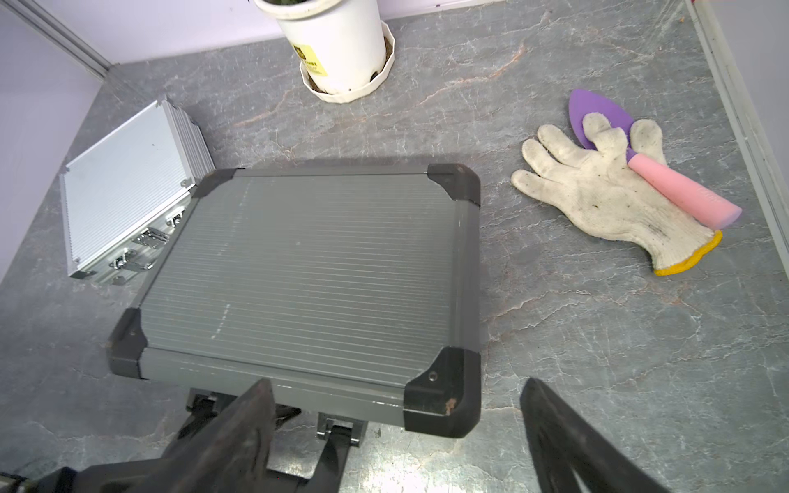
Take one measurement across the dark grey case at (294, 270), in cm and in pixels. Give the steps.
True size ≈ 21.6 cm
Endpoints: (294, 171), (294, 406)
Apparent size = 406 − 171 = 235 px
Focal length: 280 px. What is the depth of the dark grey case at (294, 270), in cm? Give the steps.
Depth = focal length × true size / apparent size = 280 × 21.6 / 235 = 25.7 cm
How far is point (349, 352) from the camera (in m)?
0.22
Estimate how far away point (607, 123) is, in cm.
34.0
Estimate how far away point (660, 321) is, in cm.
27.7
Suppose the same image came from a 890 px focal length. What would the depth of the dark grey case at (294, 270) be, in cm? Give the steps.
Depth = focal length × true size / apparent size = 890 × 21.6 / 235 = 81.8 cm
